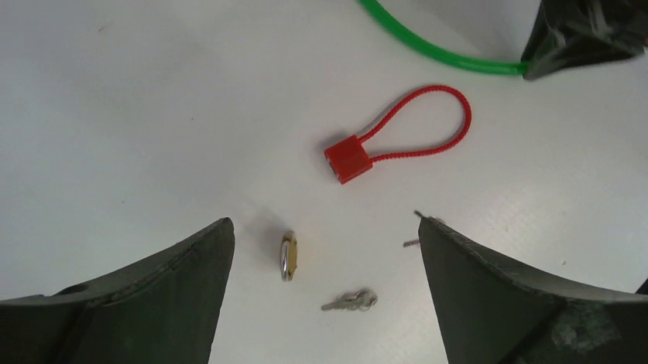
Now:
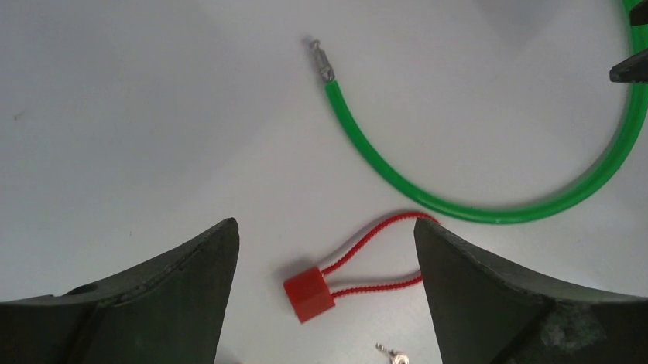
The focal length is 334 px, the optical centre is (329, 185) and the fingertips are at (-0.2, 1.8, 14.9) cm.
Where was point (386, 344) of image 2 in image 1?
[424, 210]
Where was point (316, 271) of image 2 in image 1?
[354, 139]
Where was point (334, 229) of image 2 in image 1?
[368, 103]
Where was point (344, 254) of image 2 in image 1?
[378, 123]
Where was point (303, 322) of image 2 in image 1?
[343, 183]
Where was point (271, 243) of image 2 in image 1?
[311, 119]
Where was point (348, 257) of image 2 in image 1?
[381, 126]
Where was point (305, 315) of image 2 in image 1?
[345, 174]
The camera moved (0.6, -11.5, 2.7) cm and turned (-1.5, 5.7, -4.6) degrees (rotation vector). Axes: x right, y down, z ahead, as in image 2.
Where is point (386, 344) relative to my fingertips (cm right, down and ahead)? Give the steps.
In image 1: (424, 210)
Lens distortion: small
Without the rotation = (424, 210) rotated by (1.5, -5.7, 4.6) degrees = (387, 207)
Parallax in y = 207 - 344 = -137 px
Pixels from centre = 207 - 185 = 22 px
Depth = (focal length · move down - pixels from centre · move ahead) / parallax = (334 · (-11.5) - 22 · 2.7) / (-137) = (-3841 - 59.4) / (-137) = -3900.4 / (-137) = 28.5 cm
Right of the camera = (x - centre x) · depth / focal length = (386 - 329) · 28.5 / 334 = 4.9 cm
Down from the camera = (y - centre y) · depth / focal length = (344 - 185) · 28.5 / 334 = 13.6 cm
From the fingertips = (right, down, depth) - fingertips = (4.9, 13.6, 28.5) - (-0.2, 1.8, 14.9) = (5.1, 11.8, 13.6) cm
Between the fingers? no
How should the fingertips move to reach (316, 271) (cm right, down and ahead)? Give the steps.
In image 1: (354, 139)
Lens distortion: small
Without the rotation = (354, 139) rotated by (1.5, -5.7, 4.6) degrees = (325, 131)
Parallax in y = 131 - 271 = -140 px
Pixels from centre = 131 - 185 = -54 px
Depth = (focal length · move down - pixels from centre · move ahead) / parallax = (334 · (-11.5) - (-54) · 2.7) / (-140) = (-3841 - (-145.8)) / (-140) = -3695.2 / (-140) = 26.4 cm
Right of the camera = (x - centre x) · depth / focal length = (316 - 329) · 26.4 / 334 = -1.0 cm
Down from the camera = (y - centre y) · depth / focal length = (271 - 185) · 26.4 / 334 = 6.8 cm
From the fingertips = (right, down, depth) - fingertips = (-1.0, 6.8, 26.4) - (-0.2, 1.8, 14.9) = (-0.8, 5.0, 11.5) cm
Between the fingers? no
